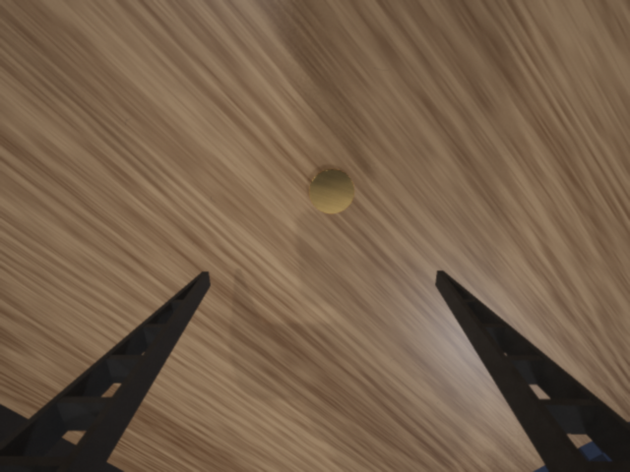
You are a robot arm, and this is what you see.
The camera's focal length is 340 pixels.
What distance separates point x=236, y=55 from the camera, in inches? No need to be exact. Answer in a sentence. Point x=236, y=55 has a depth from the camera of 5 inches.
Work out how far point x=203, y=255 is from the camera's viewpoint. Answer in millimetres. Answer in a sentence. The distance between the lens and point x=203, y=255 is 160 millimetres.
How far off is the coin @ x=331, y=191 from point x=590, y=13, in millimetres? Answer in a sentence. In the real scene, point x=590, y=13 and the coin @ x=331, y=191 are separated by 115 millimetres, point to point.
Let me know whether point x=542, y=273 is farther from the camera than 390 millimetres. no
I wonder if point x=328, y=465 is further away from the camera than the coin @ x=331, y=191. yes
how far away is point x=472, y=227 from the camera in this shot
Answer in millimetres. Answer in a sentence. The distance between the lens and point x=472, y=227 is 156 millimetres.
